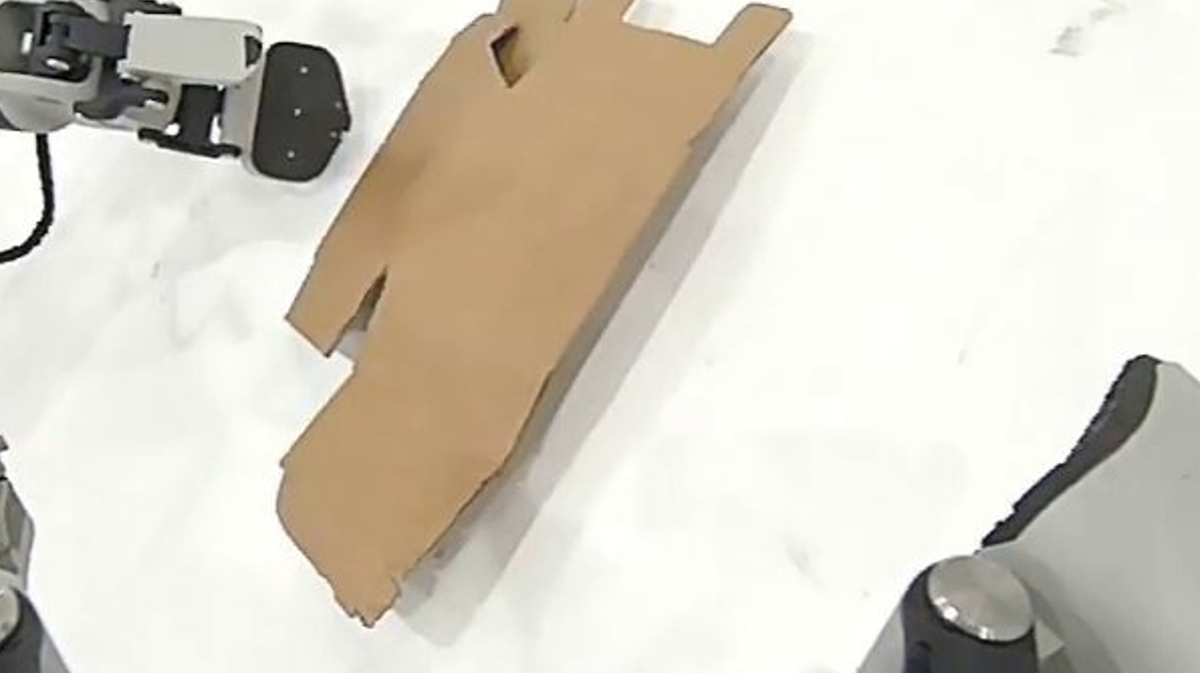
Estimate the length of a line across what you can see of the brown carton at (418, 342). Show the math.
Real span ≈ 21.5 cm
Opposite edges: (293, 539), (624, 21)
Apparent span = √((624 - 293)² + (539 - 21)²) = 615 px
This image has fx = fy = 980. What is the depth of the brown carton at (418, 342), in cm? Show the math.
Distance = focal length × real span / apparent span = 980 × 21.5 / 615 = 34.3 cm
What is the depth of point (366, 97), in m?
0.449
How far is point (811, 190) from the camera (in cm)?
29.4
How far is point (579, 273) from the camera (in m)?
0.310
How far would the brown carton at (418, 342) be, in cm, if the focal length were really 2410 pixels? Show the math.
Distance = focal length × real span / apparent span = 2410 × 21.5 / 615 = 84.3 cm
